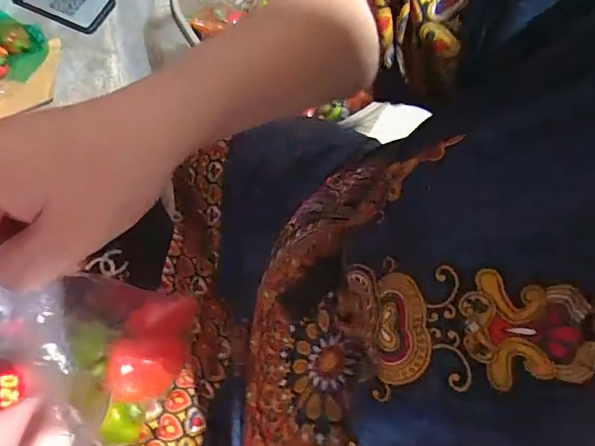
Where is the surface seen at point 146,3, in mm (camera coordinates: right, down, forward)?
(-419, -609, 1202)

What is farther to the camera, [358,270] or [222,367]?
[222,367]

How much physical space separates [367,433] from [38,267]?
0.170 metres

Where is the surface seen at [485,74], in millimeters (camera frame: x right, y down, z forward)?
(97, -78, 241)

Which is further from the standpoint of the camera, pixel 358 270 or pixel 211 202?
pixel 211 202

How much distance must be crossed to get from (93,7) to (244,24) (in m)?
0.595

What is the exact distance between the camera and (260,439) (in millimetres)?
336

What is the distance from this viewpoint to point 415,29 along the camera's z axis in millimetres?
263

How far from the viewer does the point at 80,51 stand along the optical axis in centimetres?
69.6

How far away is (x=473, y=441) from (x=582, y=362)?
56 mm

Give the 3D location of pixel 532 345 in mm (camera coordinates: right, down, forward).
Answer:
(92, 47, 193)

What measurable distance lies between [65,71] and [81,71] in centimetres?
2.7

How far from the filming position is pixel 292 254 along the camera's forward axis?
378mm

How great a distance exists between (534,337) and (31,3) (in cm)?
84.5

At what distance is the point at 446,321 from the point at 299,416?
0.134 meters

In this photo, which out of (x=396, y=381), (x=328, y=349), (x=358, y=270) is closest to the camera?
(x=396, y=381)

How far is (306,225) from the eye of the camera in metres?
0.390

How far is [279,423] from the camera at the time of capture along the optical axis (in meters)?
0.326

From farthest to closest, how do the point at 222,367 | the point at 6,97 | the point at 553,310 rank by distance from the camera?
the point at 6,97 → the point at 222,367 → the point at 553,310

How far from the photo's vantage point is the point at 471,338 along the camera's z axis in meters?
0.215

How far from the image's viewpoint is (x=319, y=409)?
0.999 feet

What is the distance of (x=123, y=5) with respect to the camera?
41.20 inches

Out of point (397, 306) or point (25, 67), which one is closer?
point (397, 306)
